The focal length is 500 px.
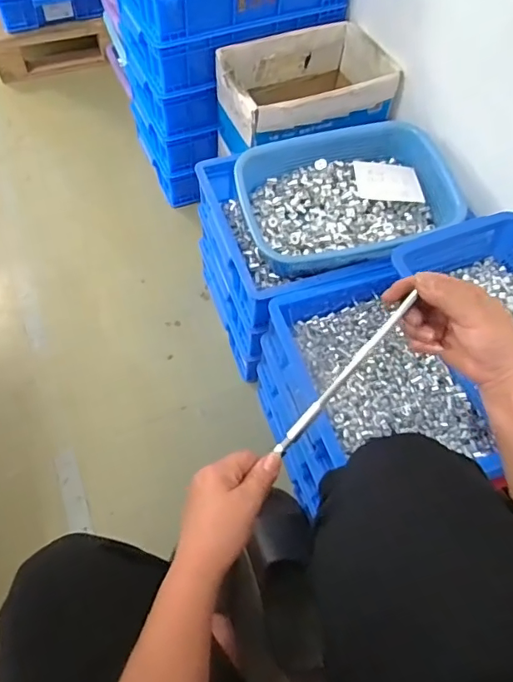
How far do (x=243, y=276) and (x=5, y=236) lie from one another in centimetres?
71.7

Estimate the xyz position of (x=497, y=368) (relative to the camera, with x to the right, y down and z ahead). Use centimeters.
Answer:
(20.7, 2.2, 45.2)

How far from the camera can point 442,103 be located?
86.9 cm

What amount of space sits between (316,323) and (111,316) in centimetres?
46.3

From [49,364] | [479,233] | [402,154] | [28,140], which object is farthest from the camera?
[28,140]

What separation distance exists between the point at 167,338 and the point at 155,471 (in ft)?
0.872

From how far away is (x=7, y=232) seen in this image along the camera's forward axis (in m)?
1.152

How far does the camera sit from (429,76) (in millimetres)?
881

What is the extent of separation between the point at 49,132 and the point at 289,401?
1.051 m

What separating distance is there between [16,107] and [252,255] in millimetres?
1027

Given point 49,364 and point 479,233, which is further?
point 49,364

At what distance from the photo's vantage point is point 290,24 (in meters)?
0.964

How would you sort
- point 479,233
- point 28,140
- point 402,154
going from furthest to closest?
point 28,140, point 402,154, point 479,233

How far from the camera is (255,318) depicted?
0.804 m

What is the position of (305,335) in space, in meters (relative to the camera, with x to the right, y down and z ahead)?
(0.073, -0.010, 0.777)

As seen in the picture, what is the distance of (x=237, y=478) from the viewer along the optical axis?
1.498 ft

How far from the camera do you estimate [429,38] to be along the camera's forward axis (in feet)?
2.810

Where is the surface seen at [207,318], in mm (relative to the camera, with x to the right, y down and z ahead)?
(-105, -49, 1067)

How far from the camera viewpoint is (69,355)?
98.3cm

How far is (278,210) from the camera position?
845 millimetres

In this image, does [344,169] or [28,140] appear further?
[28,140]

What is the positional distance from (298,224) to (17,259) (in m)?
0.683

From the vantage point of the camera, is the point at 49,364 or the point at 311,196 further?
the point at 49,364
